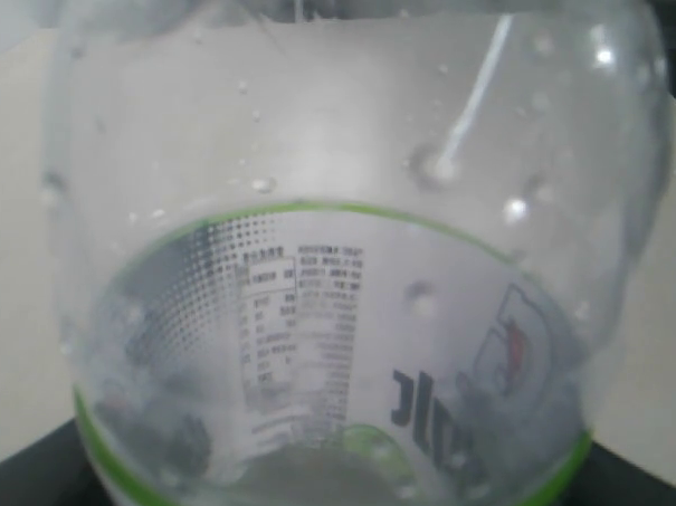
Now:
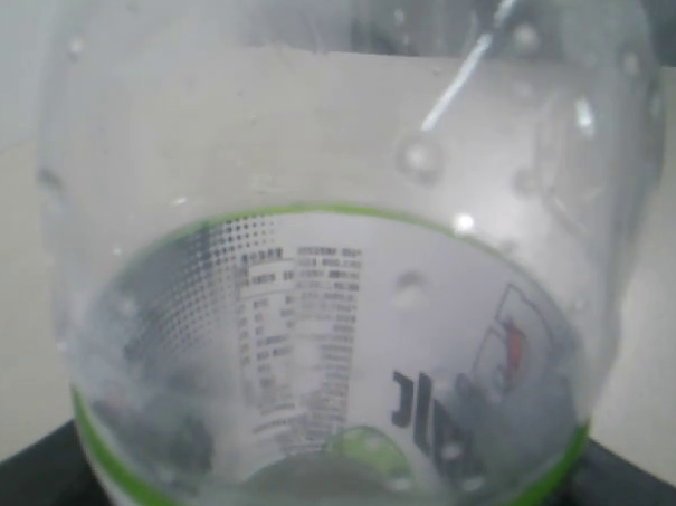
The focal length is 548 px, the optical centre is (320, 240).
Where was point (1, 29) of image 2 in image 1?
out of view
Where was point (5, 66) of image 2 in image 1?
out of view
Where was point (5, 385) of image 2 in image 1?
out of view
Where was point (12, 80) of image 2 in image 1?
out of view
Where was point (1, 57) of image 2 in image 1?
out of view
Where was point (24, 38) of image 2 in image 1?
out of view
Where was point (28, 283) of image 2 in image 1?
out of view
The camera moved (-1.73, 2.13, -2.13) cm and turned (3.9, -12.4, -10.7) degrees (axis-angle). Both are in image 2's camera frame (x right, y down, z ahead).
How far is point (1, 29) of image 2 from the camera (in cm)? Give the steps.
Match in image 1: out of view, so can't triangulate
Depth ≈ 47.2 cm
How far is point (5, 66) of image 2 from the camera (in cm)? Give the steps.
Match in image 1: out of view, so can't triangulate
Depth ≈ 48.5 cm
